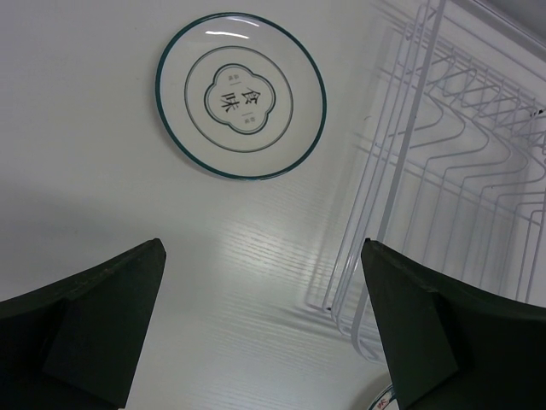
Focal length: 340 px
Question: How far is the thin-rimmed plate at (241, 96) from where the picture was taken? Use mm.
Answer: Roughly 357 mm

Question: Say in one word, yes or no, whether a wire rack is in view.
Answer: Yes

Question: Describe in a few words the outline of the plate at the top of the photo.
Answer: Round, like a circle

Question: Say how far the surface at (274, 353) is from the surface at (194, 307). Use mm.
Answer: Roughly 96 mm

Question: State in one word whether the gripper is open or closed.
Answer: Open

